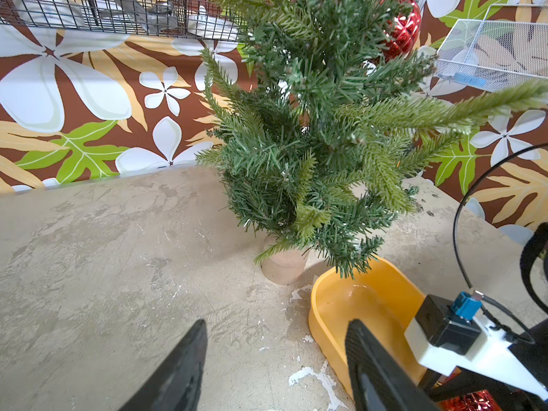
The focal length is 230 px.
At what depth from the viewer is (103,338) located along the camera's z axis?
0.30 metres

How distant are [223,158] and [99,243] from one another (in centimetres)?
34.6

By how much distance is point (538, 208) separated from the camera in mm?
553

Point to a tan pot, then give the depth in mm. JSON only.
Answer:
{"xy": [283, 264], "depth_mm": 356}

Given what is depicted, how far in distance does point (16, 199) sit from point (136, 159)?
212mm

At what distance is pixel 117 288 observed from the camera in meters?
0.34

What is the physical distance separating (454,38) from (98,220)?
2.884 ft

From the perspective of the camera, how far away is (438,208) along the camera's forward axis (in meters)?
0.60

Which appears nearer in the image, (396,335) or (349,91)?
(349,91)

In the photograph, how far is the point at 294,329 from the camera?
0.34 m

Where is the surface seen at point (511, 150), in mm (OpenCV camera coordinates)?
(602, -130, 569)

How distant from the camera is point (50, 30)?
14.53 inches

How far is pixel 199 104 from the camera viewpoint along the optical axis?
0.55 metres

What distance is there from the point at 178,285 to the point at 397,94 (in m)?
0.36

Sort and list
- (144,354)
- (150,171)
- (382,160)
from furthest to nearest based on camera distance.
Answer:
1. (150,171)
2. (144,354)
3. (382,160)

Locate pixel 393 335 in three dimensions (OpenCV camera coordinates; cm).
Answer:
(18.1, 18.4, 34.6)

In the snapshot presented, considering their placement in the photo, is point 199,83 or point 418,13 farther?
point 199,83

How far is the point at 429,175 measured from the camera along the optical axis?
2.494ft
